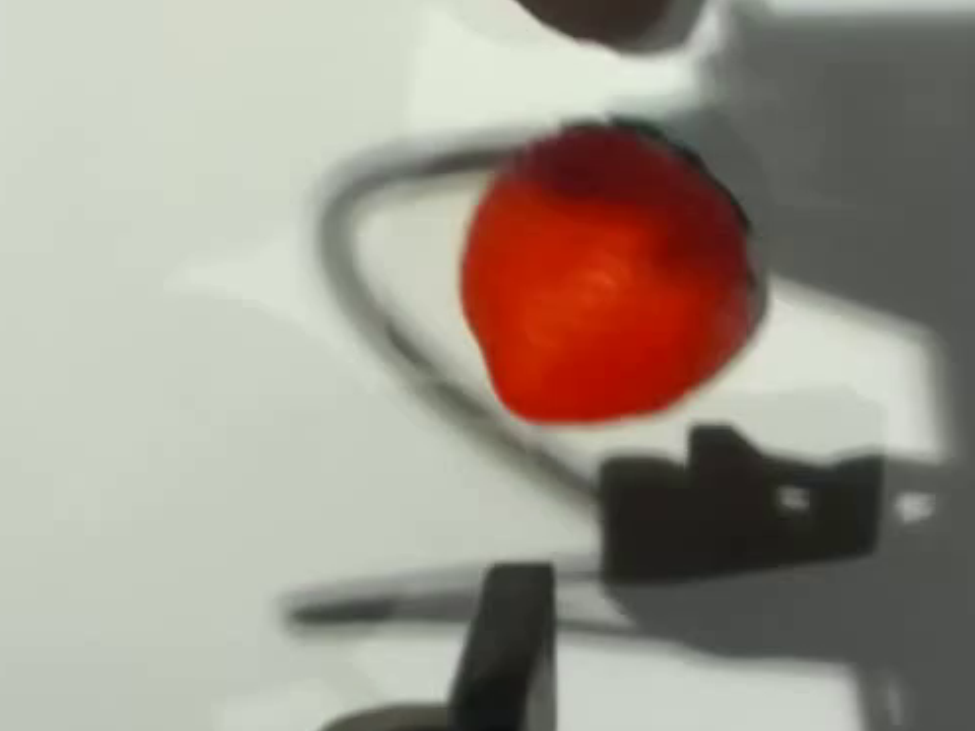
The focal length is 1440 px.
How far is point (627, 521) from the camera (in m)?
0.27
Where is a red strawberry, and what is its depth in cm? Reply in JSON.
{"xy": [611, 274], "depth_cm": 20.5}
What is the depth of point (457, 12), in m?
0.24
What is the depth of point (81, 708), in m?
0.30
